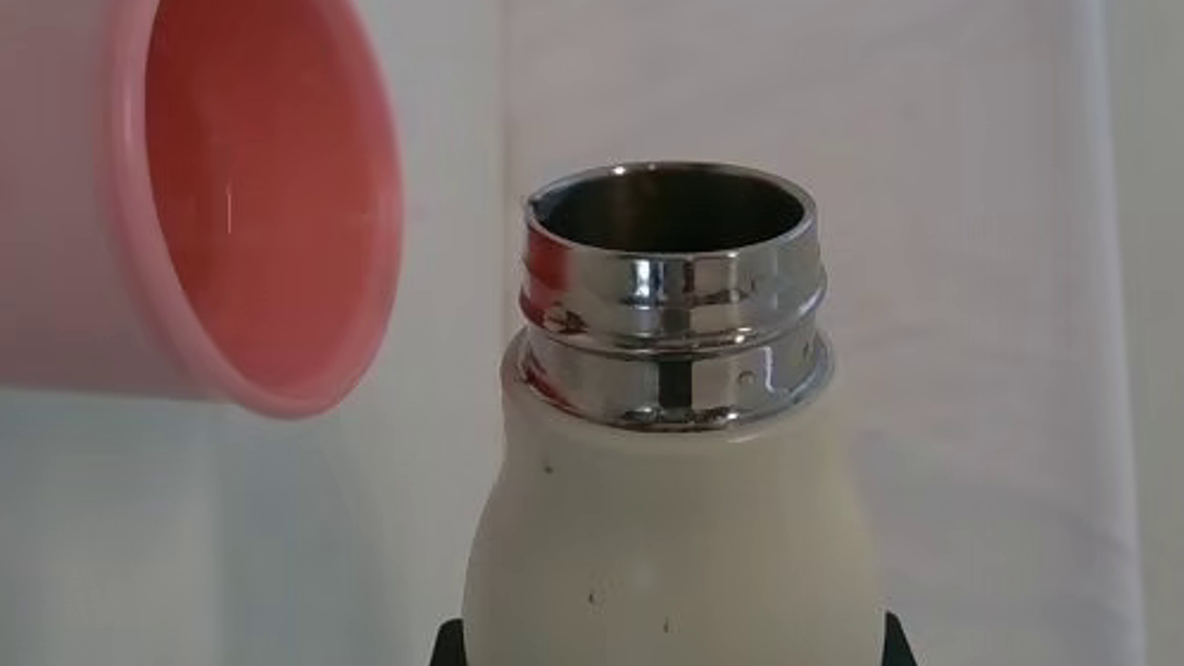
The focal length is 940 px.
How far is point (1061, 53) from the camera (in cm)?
43.3
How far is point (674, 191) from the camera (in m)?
0.146
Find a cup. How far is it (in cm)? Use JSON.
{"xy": [136, 186], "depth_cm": 9.5}
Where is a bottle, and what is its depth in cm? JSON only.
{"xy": [676, 602], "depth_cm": 12.4}
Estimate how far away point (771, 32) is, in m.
0.458
